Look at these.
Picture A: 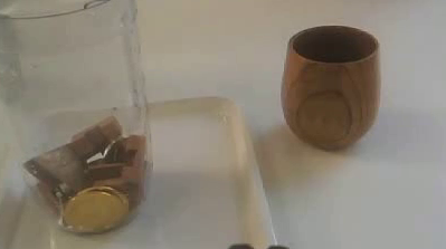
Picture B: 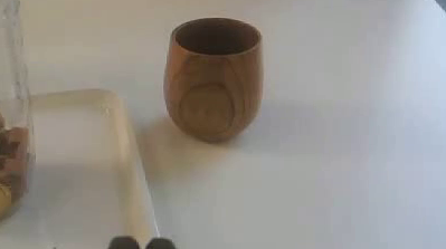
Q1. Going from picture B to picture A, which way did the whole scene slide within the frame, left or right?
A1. Right.

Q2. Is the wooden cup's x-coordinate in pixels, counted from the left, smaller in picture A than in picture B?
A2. No.

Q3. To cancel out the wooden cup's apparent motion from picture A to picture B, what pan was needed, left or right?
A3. Left.

